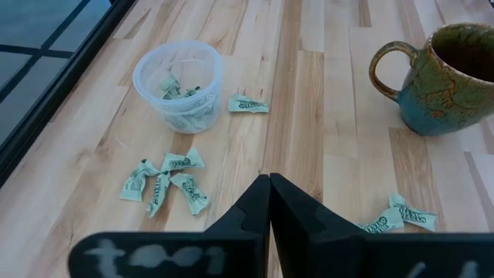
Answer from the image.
### Find the displacement vector from the gripper fingertips to the pale green-and-white wrapper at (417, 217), in meters, with components along the camera axes, x right, y down, z forward.
(0.173, 0.063, 0.158)

### If the gripper had to move its fingertip point to the glazed mug, what x, y, z displacement in meters along the camera axes (x right, y down, z forward) would that be?
(0.196, -0.066, 0.150)

